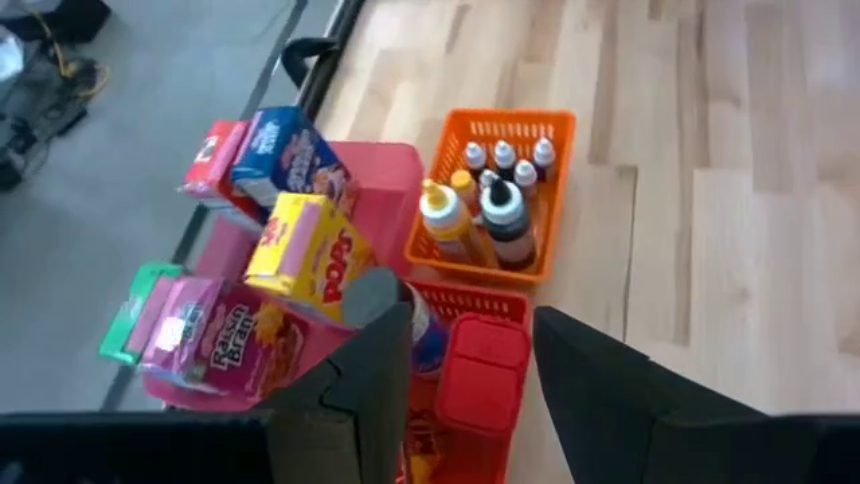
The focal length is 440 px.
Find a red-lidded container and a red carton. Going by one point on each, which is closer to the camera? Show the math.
Red-lidded container: at (479, 397), depth ≈ 25.1 cm
Red carton: at (207, 186), depth ≈ 34.4 cm
Depths: 25.1 < 34.4
Answer: red-lidded container
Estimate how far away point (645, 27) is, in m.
0.447
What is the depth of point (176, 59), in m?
2.177
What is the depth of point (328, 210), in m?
0.314
